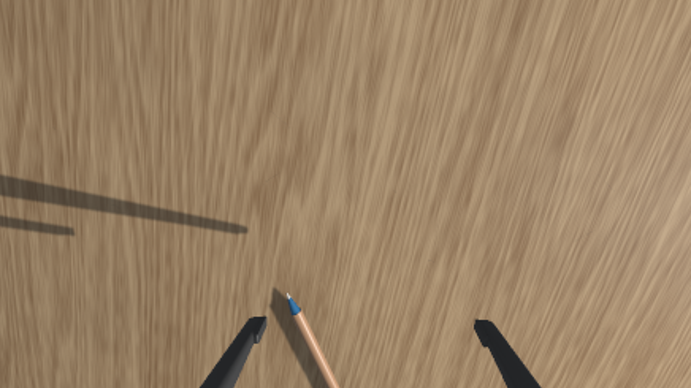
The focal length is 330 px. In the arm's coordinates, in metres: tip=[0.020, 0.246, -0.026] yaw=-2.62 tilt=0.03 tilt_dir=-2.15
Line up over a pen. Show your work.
Pen: pixel (325, 372)
Going straight down, the gripper lands at: (367, 269)
Gap right in the picture ≈ -0.027 m
Gap up in the picture ≈ -0.073 m
Picture right, in the arm's axes = (cos(yaw), sin(yaw)) = (cos(-2.62), sin(-2.62)) = (-0.867, -0.498)
Picture up, in the arm's axes = (-sin(yaw), cos(yaw)) = (0.498, -0.867)
Move = gap right × picture right + gap up × picture up = -0.027 × (-0.867, -0.498) + (-0.073) × (0.498, -0.867) = (-0.013, 0.077) m
Goal = tip + move = (0.020, 0.246) + (-0.013, 0.077) = (0.007, 0.323) m
Distance to move = √((-0.013)² + 0.077²) = 0.078 m
Lined up before the move (within 0.02 m)? 0.078 ≥ 0.02, so no
